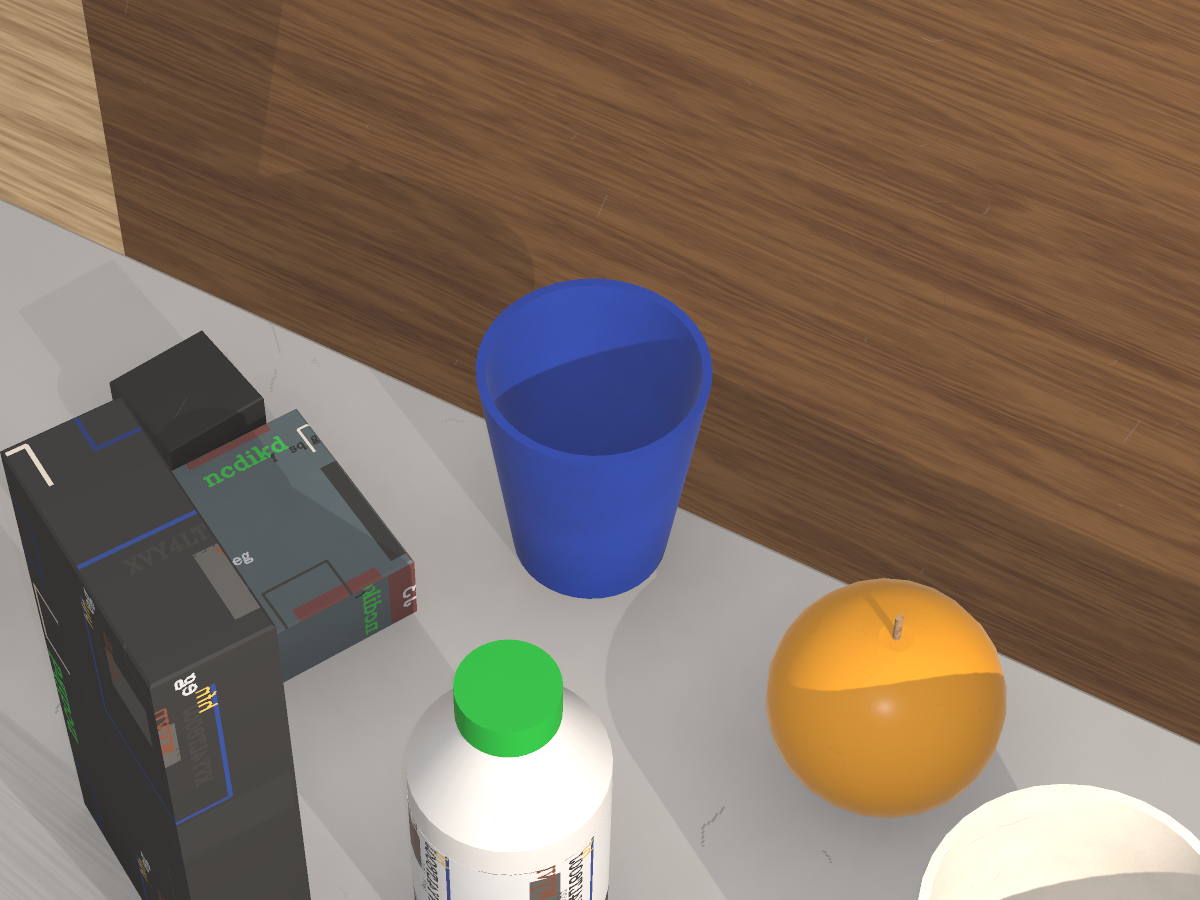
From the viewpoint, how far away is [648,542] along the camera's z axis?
3.156 ft

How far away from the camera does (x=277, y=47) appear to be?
1.348 m

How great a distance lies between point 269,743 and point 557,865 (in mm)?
96

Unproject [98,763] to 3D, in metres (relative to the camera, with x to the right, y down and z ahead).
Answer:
(-0.147, 0.092, 0.869)

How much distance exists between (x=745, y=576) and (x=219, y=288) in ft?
1.968

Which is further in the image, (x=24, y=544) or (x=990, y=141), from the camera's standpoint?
(x=990, y=141)

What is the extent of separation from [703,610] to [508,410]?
0.094m

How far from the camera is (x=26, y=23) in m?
2.184

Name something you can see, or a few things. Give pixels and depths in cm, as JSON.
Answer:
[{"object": "bottle", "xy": [509, 784], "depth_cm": 81.5}]

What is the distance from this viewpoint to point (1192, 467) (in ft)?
4.059

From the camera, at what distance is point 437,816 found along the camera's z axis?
2.709ft

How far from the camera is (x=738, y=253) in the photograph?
4.223 ft

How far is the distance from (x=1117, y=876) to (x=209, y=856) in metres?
0.256

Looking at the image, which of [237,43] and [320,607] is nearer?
[320,607]

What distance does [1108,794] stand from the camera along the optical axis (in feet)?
2.676

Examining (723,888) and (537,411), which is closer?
(723,888)

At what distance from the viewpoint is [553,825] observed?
0.822 m

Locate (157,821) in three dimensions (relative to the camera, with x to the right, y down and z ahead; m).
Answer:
(-0.122, 0.103, 0.820)
